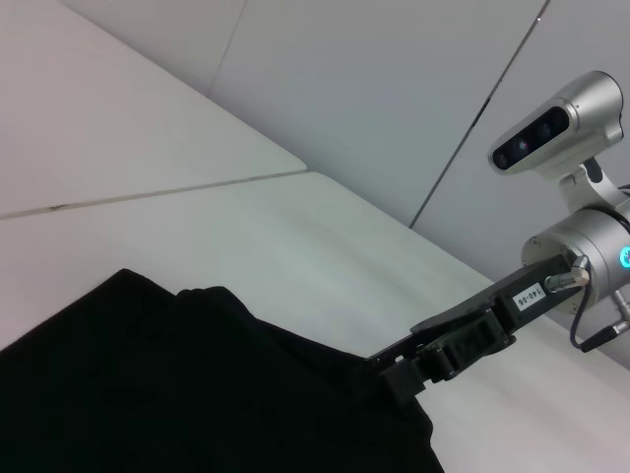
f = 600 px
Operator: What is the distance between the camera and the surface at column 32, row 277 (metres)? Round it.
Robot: About 0.37m
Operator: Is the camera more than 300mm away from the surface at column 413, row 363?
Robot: Yes
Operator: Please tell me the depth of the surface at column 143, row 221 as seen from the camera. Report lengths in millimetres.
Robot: About 496mm
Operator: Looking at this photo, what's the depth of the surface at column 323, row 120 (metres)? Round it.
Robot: About 0.88m
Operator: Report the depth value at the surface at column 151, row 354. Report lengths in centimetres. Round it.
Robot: About 35cm
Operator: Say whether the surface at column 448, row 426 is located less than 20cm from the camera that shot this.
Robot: No
